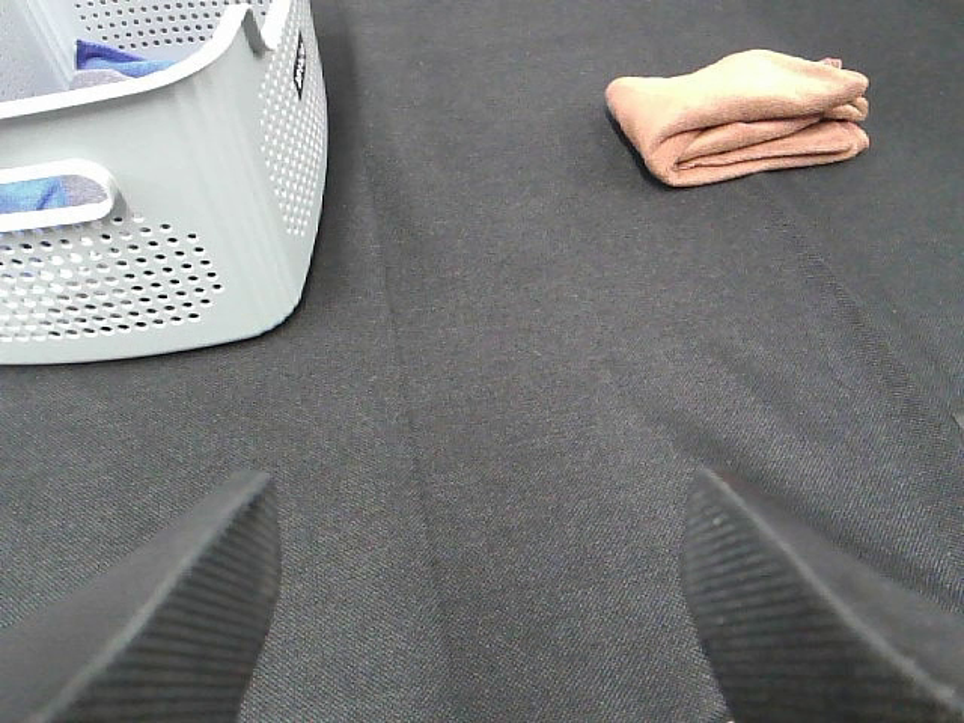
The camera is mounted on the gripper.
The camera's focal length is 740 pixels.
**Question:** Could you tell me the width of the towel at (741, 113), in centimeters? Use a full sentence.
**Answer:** A grasp on the towel at (741, 113) requires a jaw opening of about 9.1 centimeters.

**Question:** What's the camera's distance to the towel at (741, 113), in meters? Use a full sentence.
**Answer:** The range from the camera to the towel at (741, 113) is 0.519 meters.

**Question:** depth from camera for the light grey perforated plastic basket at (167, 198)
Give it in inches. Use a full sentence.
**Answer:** The light grey perforated plastic basket at (167, 198) appears at a camera distance of 14.5 inches.

